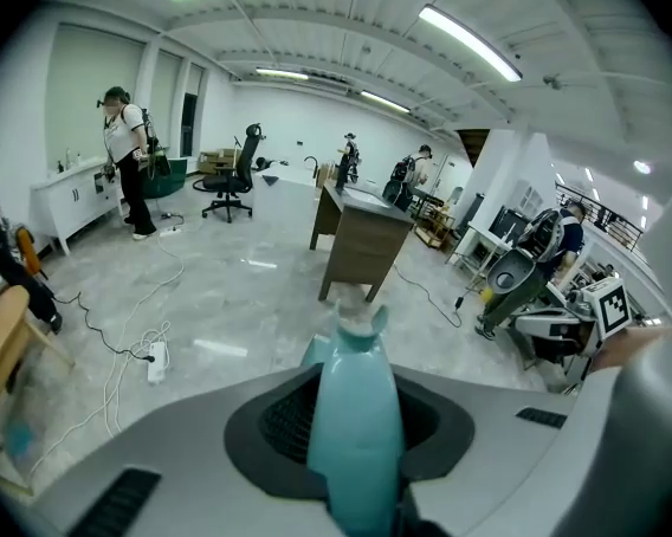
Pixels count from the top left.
Q1. Depth estimate for the spot at pixel (270, 186), please. Measure in m.
A1. 1.95m

Q2. The spot at pixel (465, 186): more than 7m from the lens or not?
A2. no

Q3. How far back from the lens is the spot at pixel (232, 219)? Measure in m.
A3. 2.06m

Q4. Which of the spot at pixel (280, 292) and the spot at pixel (328, 122) is at the greater distance from the camera?
A4. the spot at pixel (328, 122)

Q5. Which one is more distant from the lens: the spot at pixel (270, 297) or the spot at pixel (253, 135)?
A5. the spot at pixel (253, 135)

